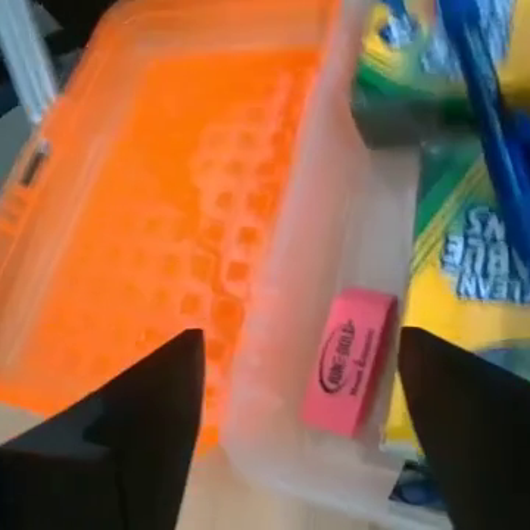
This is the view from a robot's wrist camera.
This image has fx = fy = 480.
Operator: In a left-to-right mirrored copy of this picture, which half holds the orange lid: left or right?
Robot: Right
Operator: If this photo were cropped to just its right half, would most of the orange lid survive the crop?
Robot: No
